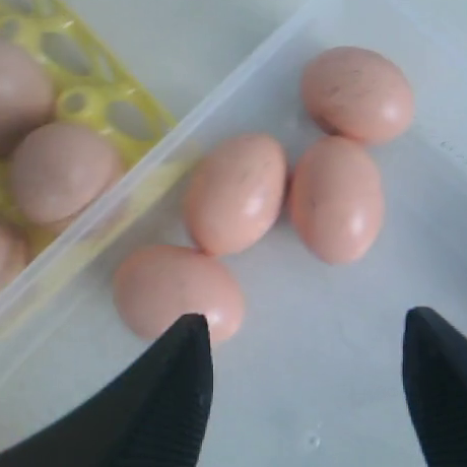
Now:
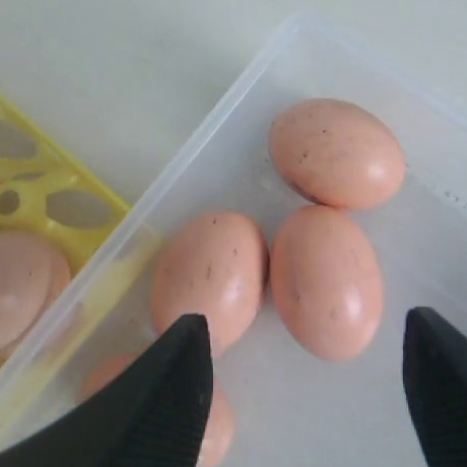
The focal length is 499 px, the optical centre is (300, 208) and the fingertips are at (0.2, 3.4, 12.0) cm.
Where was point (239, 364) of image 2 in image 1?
[254, 262]
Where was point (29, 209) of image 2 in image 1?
[92, 111]
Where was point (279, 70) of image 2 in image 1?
[317, 24]
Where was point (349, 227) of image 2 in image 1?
[363, 156]
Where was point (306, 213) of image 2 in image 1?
[327, 141]
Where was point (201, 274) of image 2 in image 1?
[235, 180]
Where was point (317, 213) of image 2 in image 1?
[337, 142]
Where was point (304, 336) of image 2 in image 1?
[313, 241]
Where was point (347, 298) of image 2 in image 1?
[355, 211]
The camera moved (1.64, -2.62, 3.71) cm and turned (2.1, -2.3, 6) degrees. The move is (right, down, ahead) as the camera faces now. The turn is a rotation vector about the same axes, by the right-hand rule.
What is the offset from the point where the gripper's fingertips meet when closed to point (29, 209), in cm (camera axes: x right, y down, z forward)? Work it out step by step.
Same point in image 1: (92, 111)
Lens distortion: small
With the camera's turn undone = (92, 111) rotated by (-2.1, 2.3, -6) degrees = (108, 152)
Shift in x = 108 - 29 = 79 px
Pixels from centre = 108 - 300 = -192 px
Depth = (focal length * move right - pixels from centre * move ahead) / shift = (499 * 1.64 - (-192) * 3.71) / 79 = (818.36 - (-712.32)) / 79 = 1530.68 / 79 = 19.4 cm
Right of the camera = (x - centre x) * depth / focal length = (29 - 300) * 19.4 / 499 = -10.5 cm
Down from the camera = (y - centre y) * depth / focal length = (209 - 208) * 19.4 / 499 = 0.0 cm
Offset = (right, down, depth) - fingertips = (-10.5, 0.0, 19.4) - (0.2, 3.4, 12.0) = (-10.7, -3.4, 7.4) cm
Between the fingers? no
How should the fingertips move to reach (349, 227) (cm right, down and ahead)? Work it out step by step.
Same point in image 1: (363, 156)
Lens distortion: small
With the camera's turn undone = (363, 156) rotated by (-2.1, 2.3, -6) degrees = (378, 167)
Shift in y = 167 - 227 = -60 px
Pixels from centre = 167 - 208 = -41 px
Depth = (focal length * move down - pixels from centre * move ahead) / shift = (499 * (-2.62) - (-41) * 3.71) / (-60) = (-1307.38 - (-152.11)) / (-60) = -1155.27 / (-60) = 19.3 cm
Right of the camera = (x - centre x) * depth / focal length = (349 - 300) * 19.3 / 499 = 1.9 cm
Down from the camera = (y - centre y) * depth / focal length = (227 - 208) * 19.3 / 499 = 0.7 cm
Offset = (right, down, depth) - fingertips = (1.9, 0.7, 19.3) - (0.2, 3.4, 12.0) = (1.7, -2.7, 7.3) cm
Between the fingers? no
